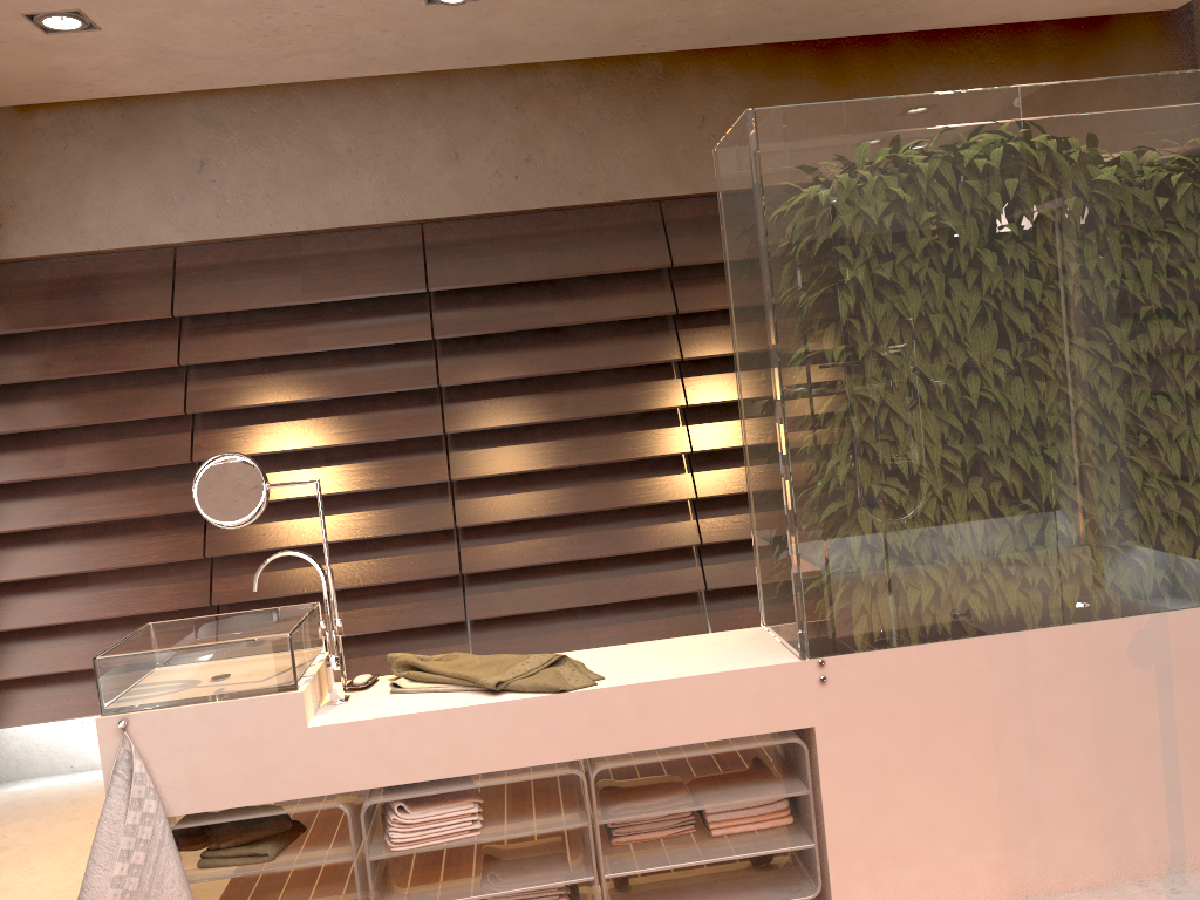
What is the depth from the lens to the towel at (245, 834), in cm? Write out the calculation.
Edges: (207, 838), (292, 824)
True size parallel to the image plane ≈ 19.7 cm
Size in pixels = √((292 − 207)² + (838 − 824)²) = 86 px
Focal length ≈ 1040 px
Distance from the camera = focal length × true size ÷ size in pixels = 1040 × 19.7 ÷ 86 = 238.2 cm
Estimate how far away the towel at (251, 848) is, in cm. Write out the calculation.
Edges: (198, 862), (305, 830)
True size parallel to the image plane ≈ 25.1 cm
Size in pixels = √((305 − 198)² + (862 − 830)²) = 112 px
Distance from the camera = focal length × true size ÷ size in pixels = 1040 × 25.1 ÷ 112 = 233.1 cm
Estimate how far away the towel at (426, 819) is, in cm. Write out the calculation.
Edges: (383, 826), (482, 810)
True size parallel to the image plane ≈ 22.6 cm
Size in pixels = √((482 − 383)² + (826 − 810)²) = 100 px
Distance from the camera = focal length × true size ÷ size in pixels = 1040 × 22.6 ÷ 100 = 235.0 cm
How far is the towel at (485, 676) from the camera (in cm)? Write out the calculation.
Edges: (394, 672), (594, 673)
True size parallel to the image plane ≈ 46.8 cm
Size in pixels = √((594 − 394)² + (673 − 672)²) = 200 px
Distance from the camera = focal length × true size ÷ size in pixels = 1040 × 46.8 ÷ 200 = 243.4 cm
